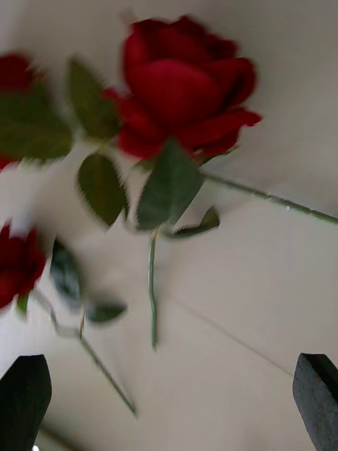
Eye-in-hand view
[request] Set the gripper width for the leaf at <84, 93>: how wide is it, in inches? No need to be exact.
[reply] about 1 in
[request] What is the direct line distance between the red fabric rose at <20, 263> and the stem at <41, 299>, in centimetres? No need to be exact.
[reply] about 12 cm
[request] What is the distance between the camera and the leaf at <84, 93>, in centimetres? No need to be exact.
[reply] about 18 cm
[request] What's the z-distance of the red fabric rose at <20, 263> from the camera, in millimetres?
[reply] about 256 mm
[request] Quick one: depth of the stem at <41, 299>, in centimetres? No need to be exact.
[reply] about 35 cm
